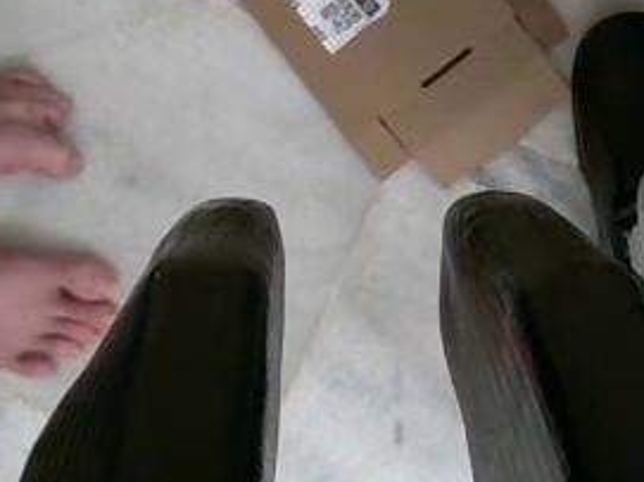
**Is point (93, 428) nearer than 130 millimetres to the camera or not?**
yes

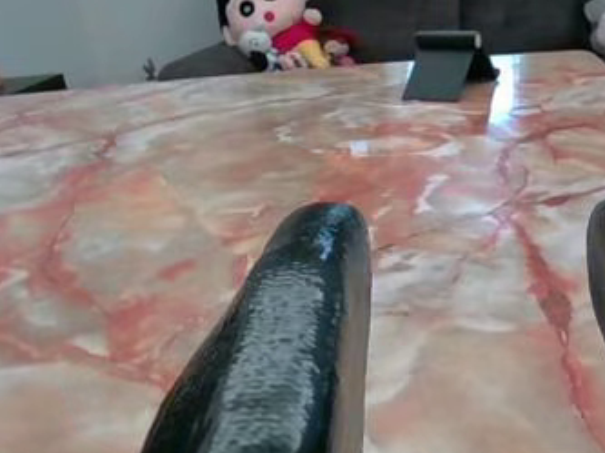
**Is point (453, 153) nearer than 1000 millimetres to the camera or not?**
yes

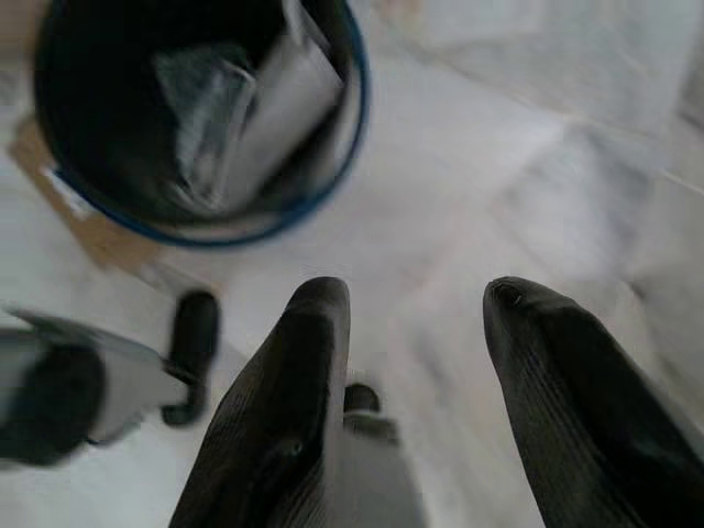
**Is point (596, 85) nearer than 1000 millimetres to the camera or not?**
yes

